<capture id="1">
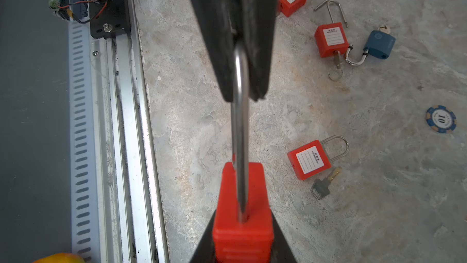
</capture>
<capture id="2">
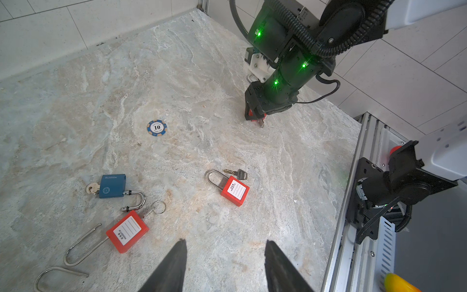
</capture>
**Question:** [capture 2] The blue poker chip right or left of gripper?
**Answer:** Left.

